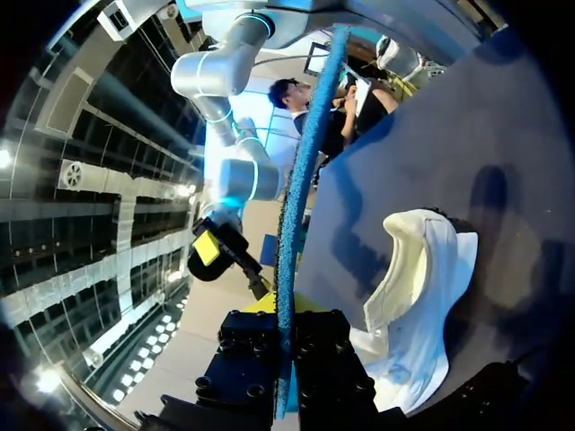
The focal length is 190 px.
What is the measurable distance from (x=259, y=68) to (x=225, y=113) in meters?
2.361

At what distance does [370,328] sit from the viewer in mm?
176

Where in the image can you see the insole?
[296, 197]

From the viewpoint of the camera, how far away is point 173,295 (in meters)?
5.648

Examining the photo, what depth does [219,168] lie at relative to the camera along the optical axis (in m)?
0.418

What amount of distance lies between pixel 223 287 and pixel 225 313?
40.3 centimetres

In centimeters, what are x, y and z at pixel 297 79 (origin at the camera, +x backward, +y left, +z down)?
(-205.0, -15.9, -189.0)

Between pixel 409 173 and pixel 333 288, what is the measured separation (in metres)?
0.386

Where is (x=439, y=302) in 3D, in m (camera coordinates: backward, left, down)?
(-0.125, -0.148, 0.080)

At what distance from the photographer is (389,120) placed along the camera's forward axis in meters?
0.391

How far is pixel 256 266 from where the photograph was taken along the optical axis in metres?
0.308

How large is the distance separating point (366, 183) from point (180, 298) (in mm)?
7124

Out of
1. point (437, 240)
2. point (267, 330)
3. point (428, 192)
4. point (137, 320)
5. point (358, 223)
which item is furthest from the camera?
point (137, 320)

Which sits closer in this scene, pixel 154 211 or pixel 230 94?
pixel 230 94

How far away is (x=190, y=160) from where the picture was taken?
5623 mm

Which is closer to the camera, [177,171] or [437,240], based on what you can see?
[437,240]

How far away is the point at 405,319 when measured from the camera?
0.128 metres

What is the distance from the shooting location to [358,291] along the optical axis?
0.401 m
